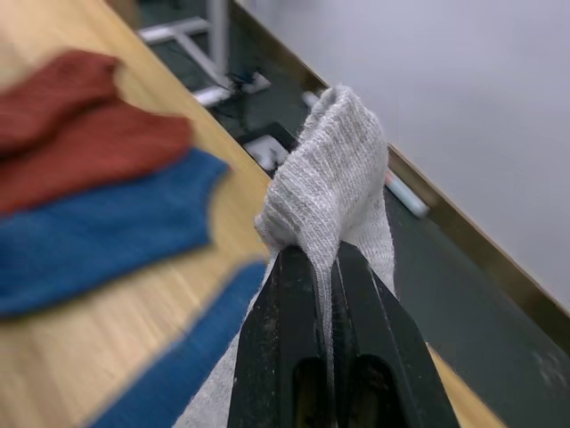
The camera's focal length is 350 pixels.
### Range to the surface at [435, 203]?
1140mm

### Where along the depth axis is the surface at [195, 168], counting from the camera?
270mm

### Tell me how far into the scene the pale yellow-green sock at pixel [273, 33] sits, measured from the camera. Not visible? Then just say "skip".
skip

### At which pixel can you see a grey sock, and how far away, in mm? Not visible? Then just say "skip".
[330, 169], 89mm

